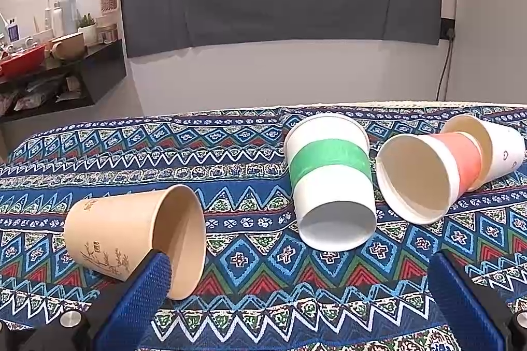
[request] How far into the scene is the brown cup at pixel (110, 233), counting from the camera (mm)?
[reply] 158
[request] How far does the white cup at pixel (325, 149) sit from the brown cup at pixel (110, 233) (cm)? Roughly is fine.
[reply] 15
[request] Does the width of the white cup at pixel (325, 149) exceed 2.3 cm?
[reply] Yep
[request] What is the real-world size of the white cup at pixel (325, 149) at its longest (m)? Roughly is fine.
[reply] 0.11
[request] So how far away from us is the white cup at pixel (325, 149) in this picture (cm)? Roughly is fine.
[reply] 23
